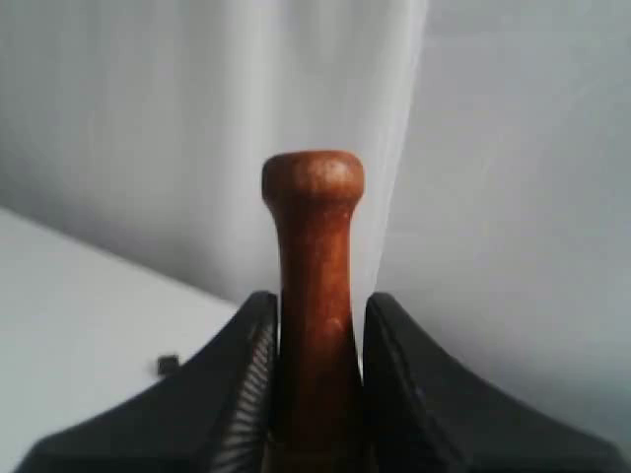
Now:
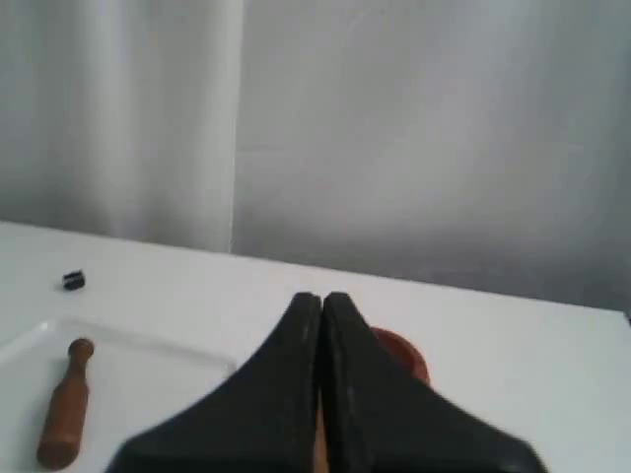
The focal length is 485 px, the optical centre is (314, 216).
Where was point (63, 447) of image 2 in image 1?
out of view
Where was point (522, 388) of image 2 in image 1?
out of view
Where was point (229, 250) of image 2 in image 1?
hidden
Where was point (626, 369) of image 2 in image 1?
out of view
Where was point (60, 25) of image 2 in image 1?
[191, 58]
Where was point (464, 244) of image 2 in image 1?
out of view
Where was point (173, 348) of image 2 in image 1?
out of view
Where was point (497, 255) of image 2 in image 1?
out of view
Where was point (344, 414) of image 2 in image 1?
on the gripper
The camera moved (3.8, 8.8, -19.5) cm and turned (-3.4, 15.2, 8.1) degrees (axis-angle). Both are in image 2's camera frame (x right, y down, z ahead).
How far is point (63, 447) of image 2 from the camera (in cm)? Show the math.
In image 1: out of view, so can't triangulate
Depth: about 38.8 cm
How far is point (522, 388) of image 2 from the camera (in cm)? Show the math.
In image 1: out of view, so can't triangulate
Depth: about 52.0 cm
